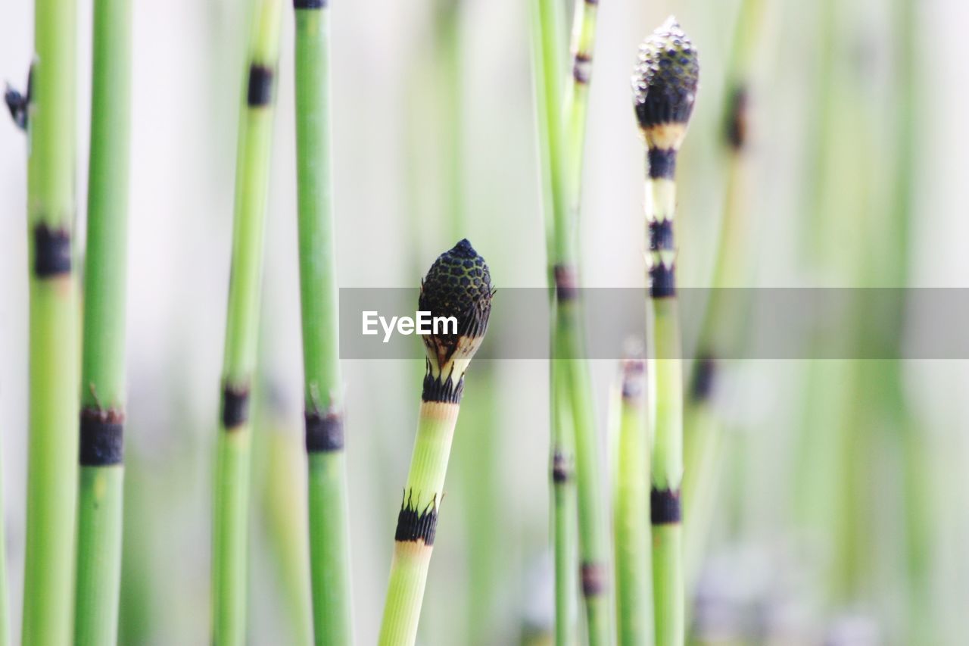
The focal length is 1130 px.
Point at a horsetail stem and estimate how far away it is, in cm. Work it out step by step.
Location: (434, 429)
Edge pixels: (397, 644), (466, 239)
Apparent size = sqrt((466 - 397)^2 + (644 - 239)^2) = 411 px
Real size ≈ 8.0 cm
Depth = focal length * real size / apparent size = 1130 * 8.0 / 411 = 22.0 cm
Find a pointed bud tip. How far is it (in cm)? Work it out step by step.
Location: (666, 76)
Edge pixels: (659, 124), (674, 17)
Apparent size = sqrt((674 - 659)^2 + (124 - 17)^2) = 108 px
Real size ≈ 2.4 cm
Depth = focal length * real size / apparent size = 1130 * 2.4 / 108 = 25.1 cm
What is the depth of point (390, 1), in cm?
33.4
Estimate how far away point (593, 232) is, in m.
0.352
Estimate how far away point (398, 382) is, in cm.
33.8
